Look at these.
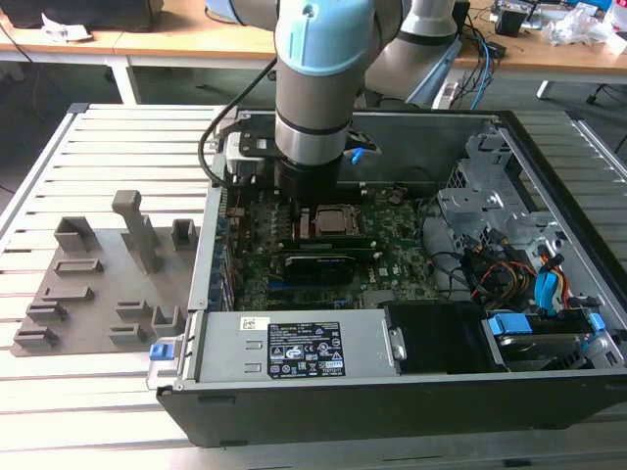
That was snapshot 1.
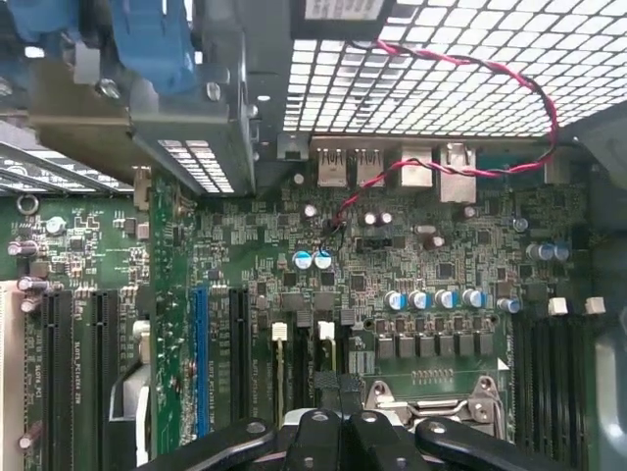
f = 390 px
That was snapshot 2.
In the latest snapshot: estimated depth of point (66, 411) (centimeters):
17.3
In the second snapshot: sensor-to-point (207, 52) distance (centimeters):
7.7
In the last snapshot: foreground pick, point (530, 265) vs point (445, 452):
point (445, 452)
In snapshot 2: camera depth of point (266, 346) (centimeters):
18.7
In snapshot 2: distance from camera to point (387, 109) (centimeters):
13.0
